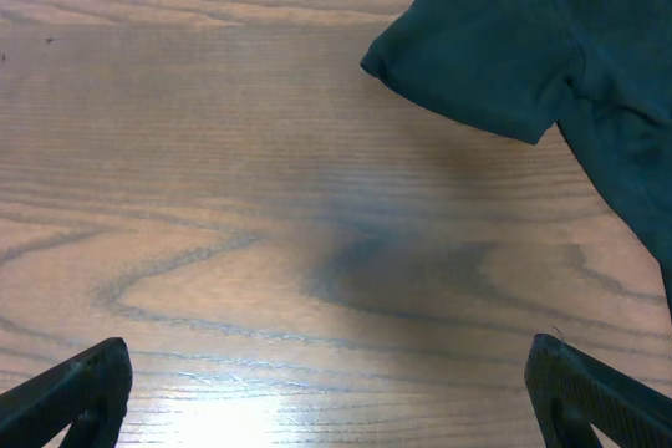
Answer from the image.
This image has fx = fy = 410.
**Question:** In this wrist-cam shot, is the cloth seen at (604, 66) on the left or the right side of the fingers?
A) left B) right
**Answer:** B

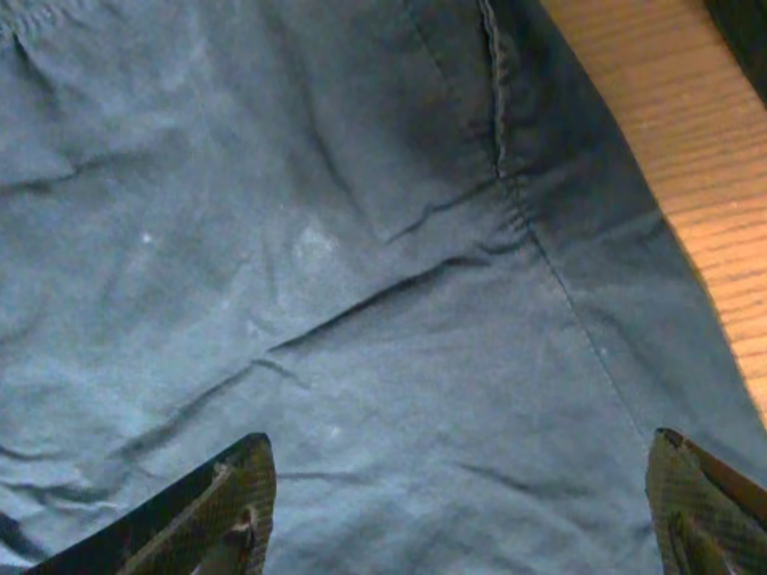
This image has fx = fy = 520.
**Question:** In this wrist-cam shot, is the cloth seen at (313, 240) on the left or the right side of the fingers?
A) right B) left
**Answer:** B

